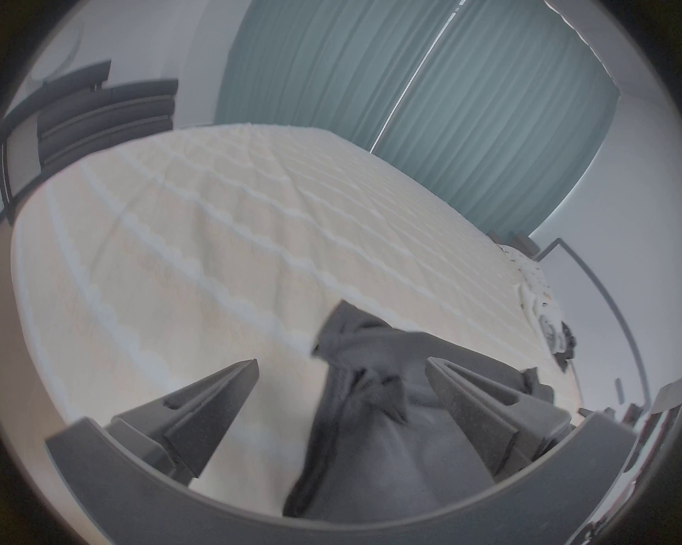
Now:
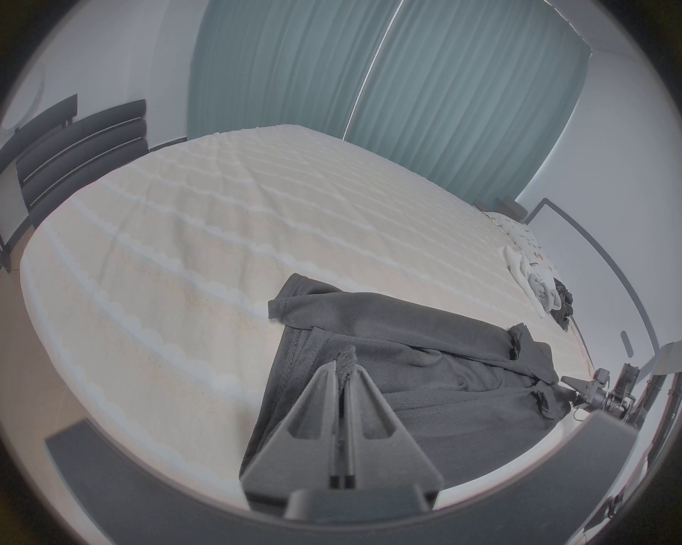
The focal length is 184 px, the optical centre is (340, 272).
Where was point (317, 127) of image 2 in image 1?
[346, 136]
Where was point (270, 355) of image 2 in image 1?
[310, 400]
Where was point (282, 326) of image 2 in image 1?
[325, 364]
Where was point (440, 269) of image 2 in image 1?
[469, 305]
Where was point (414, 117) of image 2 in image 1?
[443, 141]
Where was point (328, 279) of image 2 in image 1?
[373, 309]
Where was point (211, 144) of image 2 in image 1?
[243, 134]
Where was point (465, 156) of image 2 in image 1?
[487, 186]
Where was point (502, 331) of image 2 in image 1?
[518, 373]
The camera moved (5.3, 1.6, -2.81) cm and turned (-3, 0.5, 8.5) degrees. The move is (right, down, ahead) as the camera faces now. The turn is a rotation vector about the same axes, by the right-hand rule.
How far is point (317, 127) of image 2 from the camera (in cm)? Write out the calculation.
Match in image 1: (346, 136)
Lens distortion: too large to triangulate
Depth by eye ≈ 126.0 cm
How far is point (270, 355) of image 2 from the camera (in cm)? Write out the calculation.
Match in image 1: (310, 400)
Lens distortion: too large to triangulate
Depth by eye ≈ 15.2 cm
